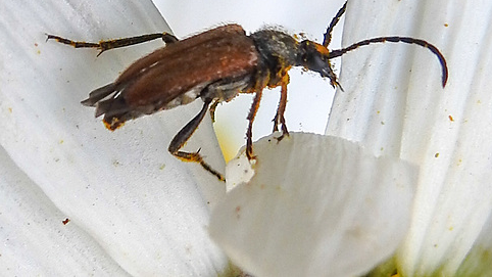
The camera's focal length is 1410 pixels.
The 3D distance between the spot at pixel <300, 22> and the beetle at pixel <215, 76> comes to 2.1 cm.
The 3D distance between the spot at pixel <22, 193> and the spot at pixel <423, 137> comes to 1.5 cm.
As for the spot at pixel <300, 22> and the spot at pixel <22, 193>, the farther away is the spot at pixel <300, 22>.
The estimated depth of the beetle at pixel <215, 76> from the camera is 5.3 cm.
